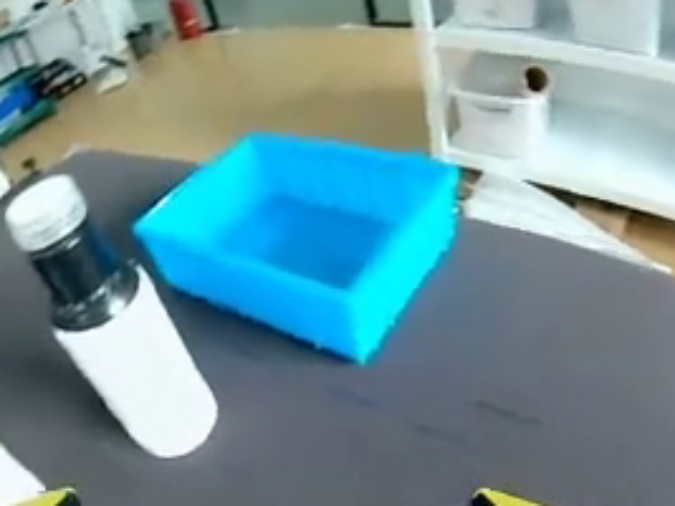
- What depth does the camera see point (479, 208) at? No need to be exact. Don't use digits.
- one hundred fifty-four centimetres
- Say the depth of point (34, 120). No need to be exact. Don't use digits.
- three hundred fifty-one centimetres
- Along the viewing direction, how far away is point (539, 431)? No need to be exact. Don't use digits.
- thirty-one centimetres
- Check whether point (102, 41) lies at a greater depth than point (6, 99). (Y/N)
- Y
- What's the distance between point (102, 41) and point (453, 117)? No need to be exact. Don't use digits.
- three hundred eighty-six centimetres
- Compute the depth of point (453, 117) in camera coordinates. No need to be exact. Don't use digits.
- one hundred seventy-three centimetres
